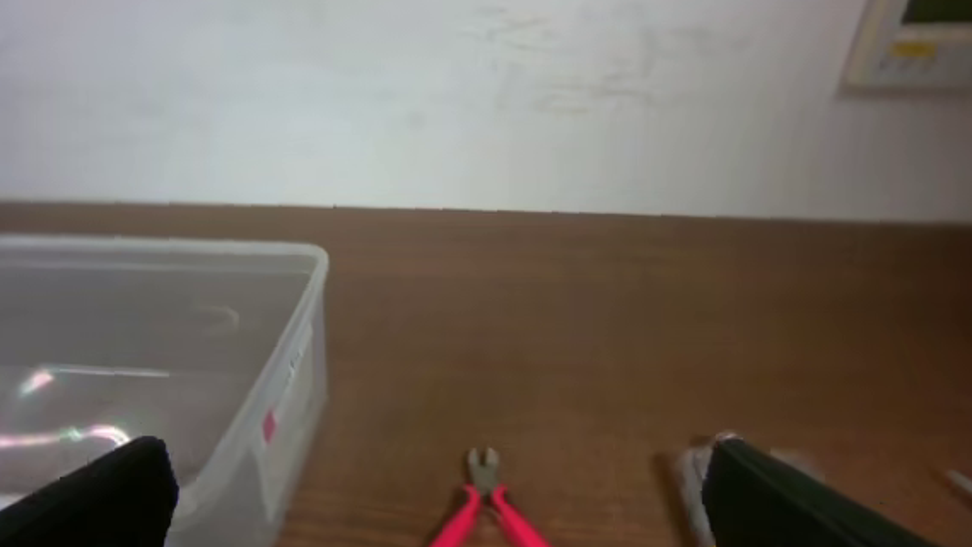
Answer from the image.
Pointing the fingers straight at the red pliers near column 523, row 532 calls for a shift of 4.0 cm to the right and 15.4 cm down.
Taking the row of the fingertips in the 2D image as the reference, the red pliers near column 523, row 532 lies below it.
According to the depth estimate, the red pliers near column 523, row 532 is 26.2 cm from the camera.
